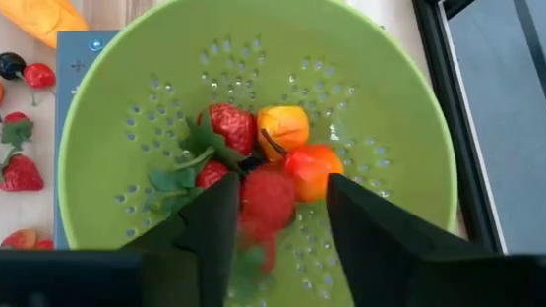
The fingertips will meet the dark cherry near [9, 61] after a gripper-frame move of 9.2 inches to the left, 0.5 inches up and 7.7 inches forward.
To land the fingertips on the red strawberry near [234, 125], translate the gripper 0.8 inches to the left, 0.1 inches up and 2.0 inches forward.
